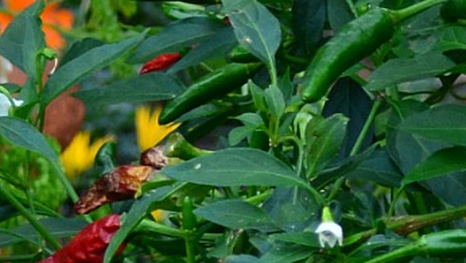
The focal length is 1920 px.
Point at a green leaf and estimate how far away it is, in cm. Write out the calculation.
Pixel: (236, 170)
Edge pixels: (163, 169), (310, 186)
Apparent size = sqrt((310 - 163)^2 + (186 - 169)^2) = 148 px
True size: about 5.0 cm
Depth = focal length * true size / apparent size = 1920 * 5.0 / 148 = 64.9 cm
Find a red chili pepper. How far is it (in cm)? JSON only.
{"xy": [73, 258], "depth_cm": 73.6}
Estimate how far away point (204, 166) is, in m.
0.651
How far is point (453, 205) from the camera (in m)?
0.740
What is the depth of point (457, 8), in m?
0.706
